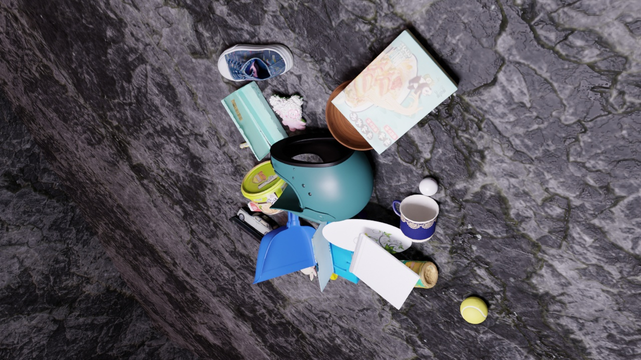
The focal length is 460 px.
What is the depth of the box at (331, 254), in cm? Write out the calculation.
Edge pixels: (321, 222), (356, 283)
Physical size parallel to the image plane ~ 20.2 cm
Apparent size = sqrt((356 - 321)**2 + (283 - 222)**2) = 70 px
Depth = focal length * physical size / apparent size = 460 * 20.2 / 70 = 132.7 cm
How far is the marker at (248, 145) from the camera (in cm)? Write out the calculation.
Edge pixels: (239, 146), (267, 142)
Physical size parallel to the image plane ~ 8.0 cm
Apparent size = sqrt((267 - 239)**2 + (146 - 142)**2) = 28 px
Depth = focal length * physical size / apparent size = 460 * 8.0 / 28 = 131.4 cm
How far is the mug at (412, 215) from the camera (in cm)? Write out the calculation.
Edge pixels: (416, 194), (416, 242)
Physical size parallel to the image plane ~ 11.2 cm
Apparent size = 242 - 194 = 48 px
Depth = focal length * physical size / apparent size = 460 * 11.2 / 48 = 107.3 cm
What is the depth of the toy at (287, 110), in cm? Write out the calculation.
Edge pixels: (269, 102), (303, 102)
Physical size parallel to the image plane ~ 8.4 cm
Apparent size = 303 - 269 = 34 px
Depth = focal length * physical size / apparent size = 460 * 8.4 / 34 = 113.6 cm
